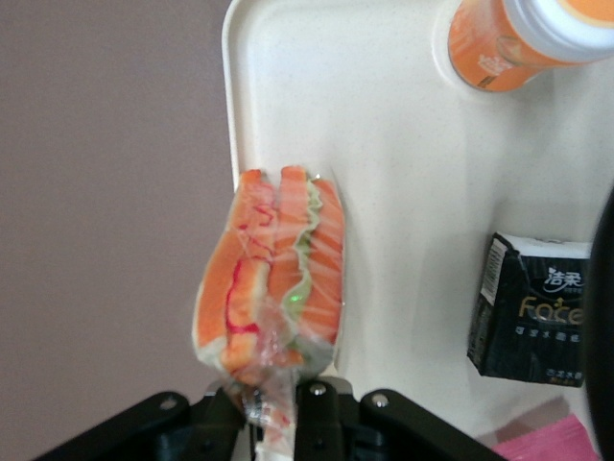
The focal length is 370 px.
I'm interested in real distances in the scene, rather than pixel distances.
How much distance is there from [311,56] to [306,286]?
4.99 inches

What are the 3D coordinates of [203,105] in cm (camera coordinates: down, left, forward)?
(-6.9, 5.8, 20.1)

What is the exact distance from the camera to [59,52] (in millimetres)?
201

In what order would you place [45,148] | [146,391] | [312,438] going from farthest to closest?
1. [146,391]
2. [45,148]
3. [312,438]

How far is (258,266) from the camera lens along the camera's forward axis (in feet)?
0.417

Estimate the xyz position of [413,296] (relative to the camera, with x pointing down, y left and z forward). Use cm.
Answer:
(3.7, -5.8, 21.2)

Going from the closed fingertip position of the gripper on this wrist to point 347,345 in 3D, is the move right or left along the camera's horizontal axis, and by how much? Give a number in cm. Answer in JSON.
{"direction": "right", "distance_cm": 3.2}

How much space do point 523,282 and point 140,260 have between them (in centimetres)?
21.0

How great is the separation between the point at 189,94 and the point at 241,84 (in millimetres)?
30

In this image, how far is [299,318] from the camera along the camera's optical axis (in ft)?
0.387

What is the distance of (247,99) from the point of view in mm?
197

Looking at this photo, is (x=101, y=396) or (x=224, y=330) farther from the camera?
(x=101, y=396)

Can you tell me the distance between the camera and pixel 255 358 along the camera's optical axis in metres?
0.111

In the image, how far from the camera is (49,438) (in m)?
0.253

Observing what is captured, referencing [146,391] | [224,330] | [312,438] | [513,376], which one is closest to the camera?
[312,438]

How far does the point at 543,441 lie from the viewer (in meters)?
0.211

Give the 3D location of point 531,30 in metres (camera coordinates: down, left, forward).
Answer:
(-0.062, -0.067, 0.112)

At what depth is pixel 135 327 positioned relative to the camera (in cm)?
23.1

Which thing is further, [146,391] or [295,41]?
[146,391]

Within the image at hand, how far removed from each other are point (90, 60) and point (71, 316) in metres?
0.154

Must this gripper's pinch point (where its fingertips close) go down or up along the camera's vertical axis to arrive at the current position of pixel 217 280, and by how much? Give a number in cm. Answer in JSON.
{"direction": "up", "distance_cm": 3.6}

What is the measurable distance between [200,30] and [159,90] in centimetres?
3.9

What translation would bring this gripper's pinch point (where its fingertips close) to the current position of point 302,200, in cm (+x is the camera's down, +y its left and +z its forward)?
(-6.7, -0.6, 0.4)

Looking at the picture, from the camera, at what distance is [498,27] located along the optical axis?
0.128m

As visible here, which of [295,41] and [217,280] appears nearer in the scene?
[217,280]

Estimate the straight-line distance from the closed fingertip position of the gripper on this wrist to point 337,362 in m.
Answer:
0.078

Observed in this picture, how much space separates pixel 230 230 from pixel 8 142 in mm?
170
